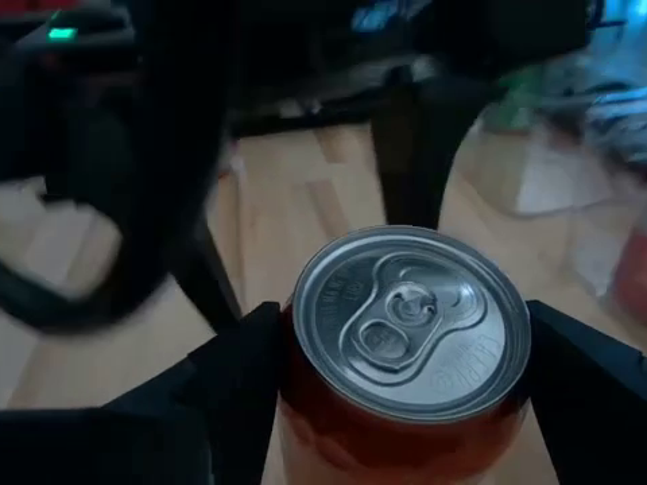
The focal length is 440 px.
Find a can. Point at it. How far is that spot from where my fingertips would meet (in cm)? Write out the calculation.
Where the fingertips would meet: pixel (393, 318), depth ≈ 10.9 cm
Can: pixel (403, 402), depth ≈ 8.4 cm
Ahead = object depth - fingertip depth = 8.4 - 10.9 = -2.5 cm
Right of the fingertips ≈ 0.0 cm
Down from the fingertips ≈ 1.2 cm
Straight-line distance = √(ahead² + right² + down²) = √((-2.5)² + 0.0² + 1.2²) = 2.8 cm
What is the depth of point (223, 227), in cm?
39.0
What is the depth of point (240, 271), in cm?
33.9
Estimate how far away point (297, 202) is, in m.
0.417
